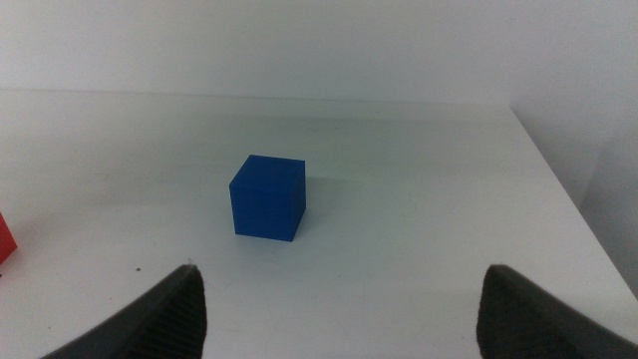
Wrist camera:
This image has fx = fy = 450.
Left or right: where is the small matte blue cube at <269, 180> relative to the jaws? Confirmed: left.
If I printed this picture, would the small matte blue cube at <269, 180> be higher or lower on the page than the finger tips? The small matte blue cube at <269, 180> is higher in the picture.
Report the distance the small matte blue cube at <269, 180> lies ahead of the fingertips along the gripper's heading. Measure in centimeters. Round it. Roughly 24 centimeters ahead of the tips.
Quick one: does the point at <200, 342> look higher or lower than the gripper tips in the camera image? In the camera image, the point at <200, 342> appears lower than the gripper tips.
